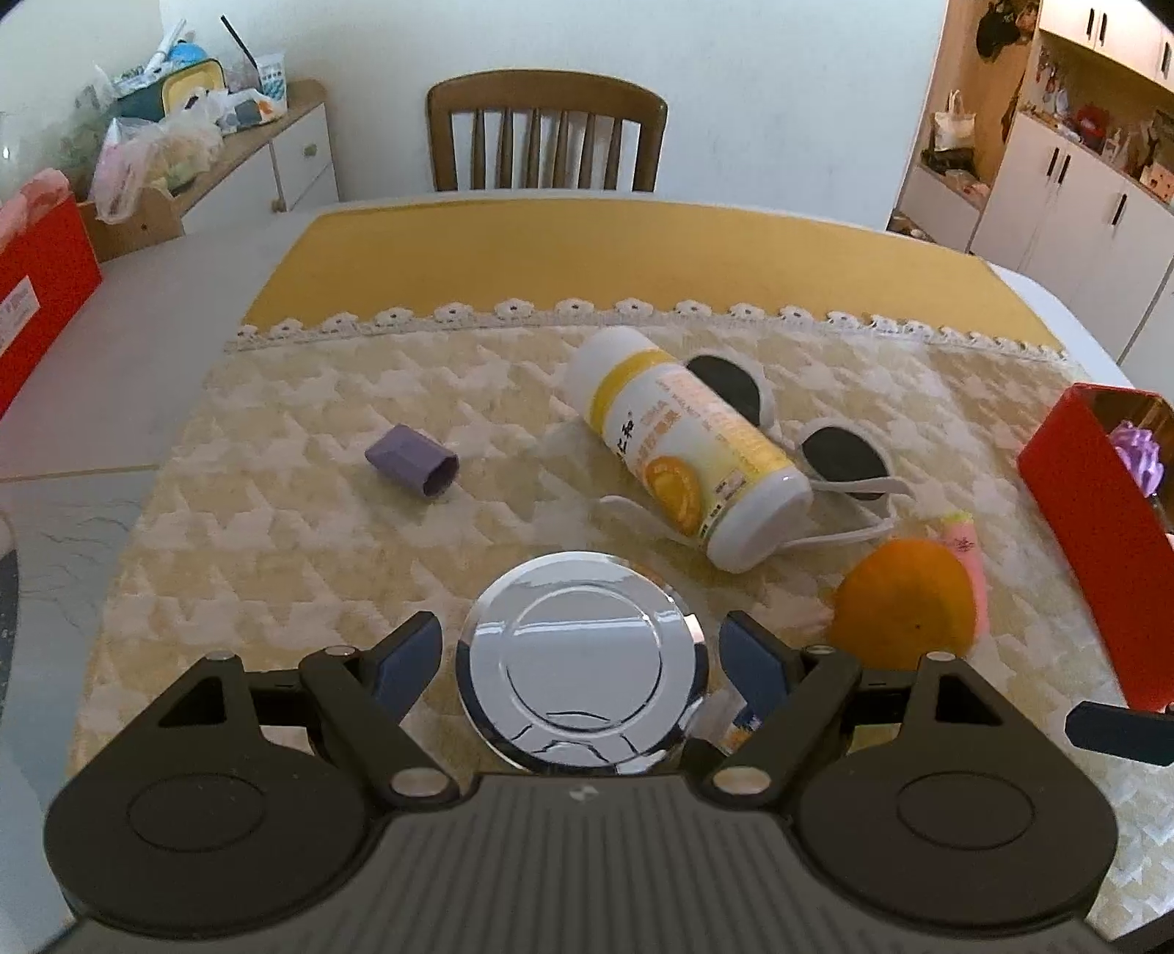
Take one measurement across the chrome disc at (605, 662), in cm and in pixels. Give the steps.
True size ≈ 7.1 cm
Edge pixels: (455, 660), (709, 664)
Size in pixels = √((709 − 455)² + (664 − 660)²) = 254 px
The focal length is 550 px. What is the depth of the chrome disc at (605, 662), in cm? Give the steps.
Distance = focal length × true size ÷ size in pixels = 550 × 7.1 ÷ 254 = 15.4 cm
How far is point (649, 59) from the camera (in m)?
0.797
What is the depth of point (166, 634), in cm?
16.5
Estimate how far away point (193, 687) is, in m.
0.073
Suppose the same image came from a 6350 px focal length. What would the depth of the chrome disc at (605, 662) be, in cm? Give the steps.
Distance = focal length × true size ÷ size in pixels = 6350 × 7.1 ÷ 254 = 177.5 cm
